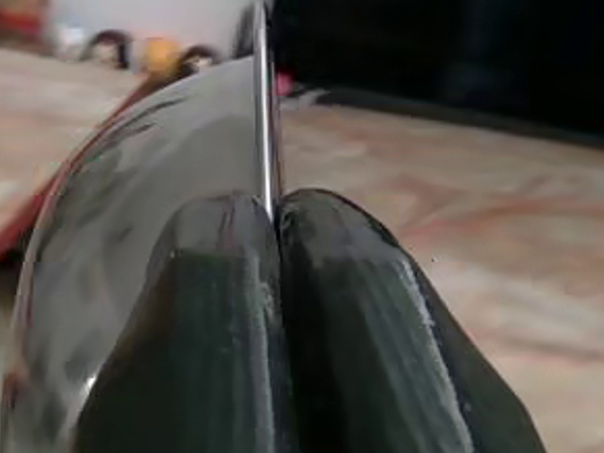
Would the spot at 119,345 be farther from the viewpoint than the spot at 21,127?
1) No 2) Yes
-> 1
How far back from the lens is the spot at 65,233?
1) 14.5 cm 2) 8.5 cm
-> 1
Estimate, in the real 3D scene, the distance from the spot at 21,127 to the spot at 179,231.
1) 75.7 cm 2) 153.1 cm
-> 1
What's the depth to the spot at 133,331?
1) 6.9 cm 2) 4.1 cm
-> 1
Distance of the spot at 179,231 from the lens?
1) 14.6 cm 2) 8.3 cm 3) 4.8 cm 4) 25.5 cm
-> 2
